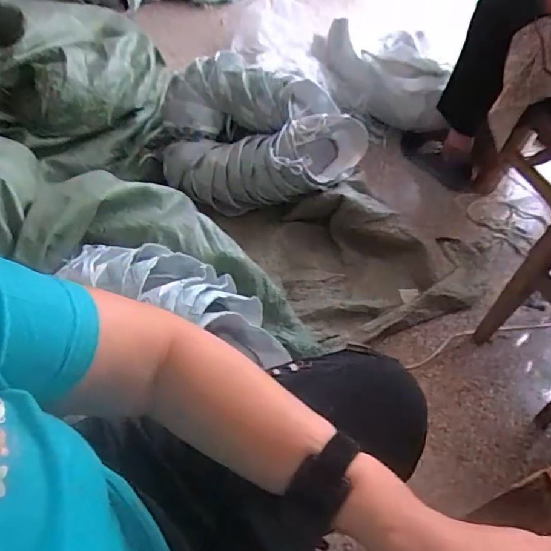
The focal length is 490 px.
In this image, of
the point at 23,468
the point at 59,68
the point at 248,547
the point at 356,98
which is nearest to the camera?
the point at 23,468

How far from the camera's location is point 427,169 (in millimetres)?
1449

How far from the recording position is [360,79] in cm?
152.6

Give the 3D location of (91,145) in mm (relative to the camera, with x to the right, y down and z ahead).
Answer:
(-445, -315, 1175)

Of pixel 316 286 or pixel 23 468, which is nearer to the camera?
pixel 23 468

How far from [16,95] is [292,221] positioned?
72.0 cm

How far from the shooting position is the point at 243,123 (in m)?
1.211

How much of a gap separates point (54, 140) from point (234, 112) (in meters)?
0.439

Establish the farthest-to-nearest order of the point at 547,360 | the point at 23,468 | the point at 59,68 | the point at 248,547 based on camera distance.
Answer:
the point at 59,68 → the point at 547,360 → the point at 248,547 → the point at 23,468

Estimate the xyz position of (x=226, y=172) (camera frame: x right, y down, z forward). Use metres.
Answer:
(-0.124, -0.259, 1.219)

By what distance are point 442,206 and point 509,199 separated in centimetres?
21.3

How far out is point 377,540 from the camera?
30.1cm

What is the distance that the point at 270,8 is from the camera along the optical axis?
1.850m

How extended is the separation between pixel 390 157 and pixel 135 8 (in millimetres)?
1205

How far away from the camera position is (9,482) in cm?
22.9

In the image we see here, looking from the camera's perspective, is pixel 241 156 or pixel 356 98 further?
pixel 356 98

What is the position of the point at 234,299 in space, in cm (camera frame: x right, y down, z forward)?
(-7.5, 4.4, 88.7)

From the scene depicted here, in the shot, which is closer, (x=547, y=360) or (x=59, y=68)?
(x=547, y=360)

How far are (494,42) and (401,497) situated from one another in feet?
3.978

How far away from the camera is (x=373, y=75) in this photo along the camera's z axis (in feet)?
4.790

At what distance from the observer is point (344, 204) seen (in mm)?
1166

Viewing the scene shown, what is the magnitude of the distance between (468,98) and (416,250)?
49.6cm

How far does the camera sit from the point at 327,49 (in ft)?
5.507
